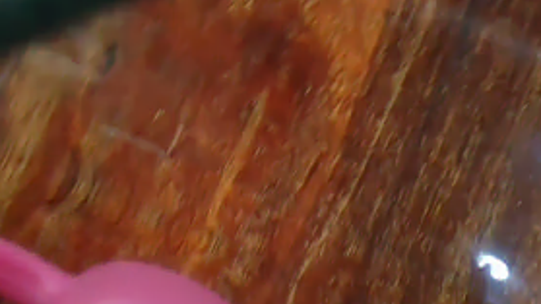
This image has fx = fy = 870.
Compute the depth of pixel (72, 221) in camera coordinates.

19.4 in

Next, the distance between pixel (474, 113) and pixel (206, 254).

6.9 in

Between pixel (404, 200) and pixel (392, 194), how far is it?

0.3 in

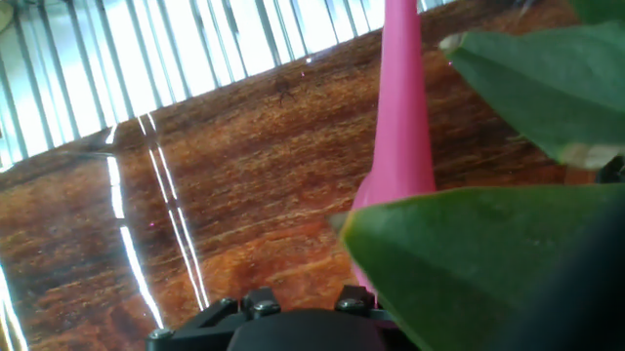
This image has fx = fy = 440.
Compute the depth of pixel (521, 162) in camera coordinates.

19.6 in

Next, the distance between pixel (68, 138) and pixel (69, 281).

7.3 in

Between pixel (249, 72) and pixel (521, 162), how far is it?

13.2 in

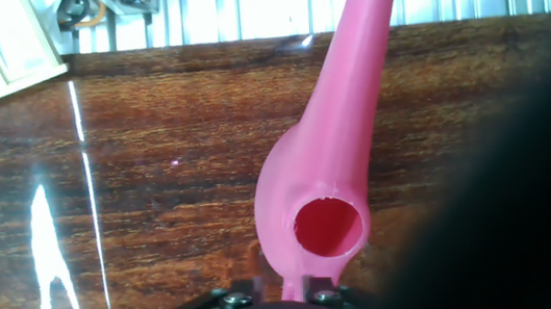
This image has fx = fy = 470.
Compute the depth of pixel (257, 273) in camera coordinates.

20.1 in

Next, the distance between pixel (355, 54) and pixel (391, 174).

11.9 in

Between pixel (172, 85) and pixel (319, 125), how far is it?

11.7 in

